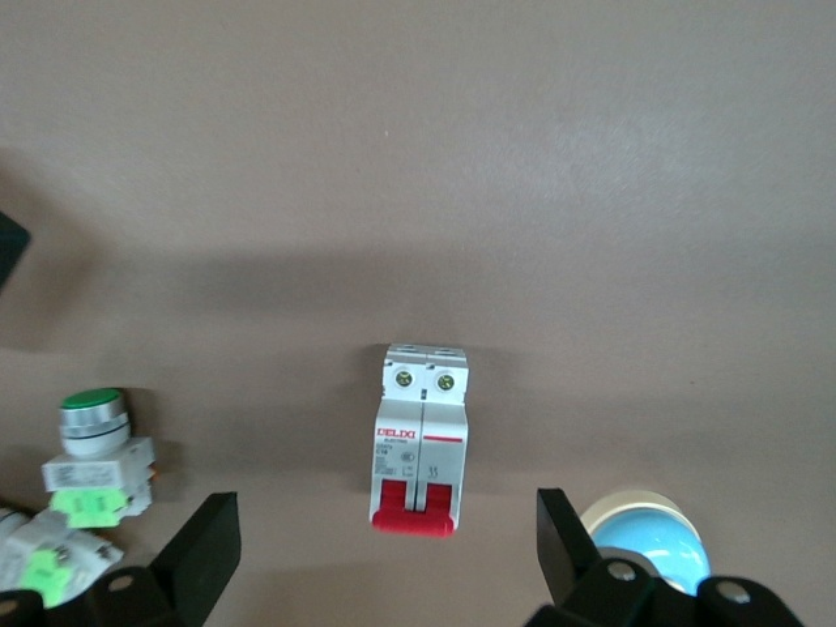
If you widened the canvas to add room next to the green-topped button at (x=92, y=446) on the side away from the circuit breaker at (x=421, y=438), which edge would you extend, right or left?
Left.
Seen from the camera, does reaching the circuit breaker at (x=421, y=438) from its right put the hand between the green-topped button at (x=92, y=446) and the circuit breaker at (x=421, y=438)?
No.
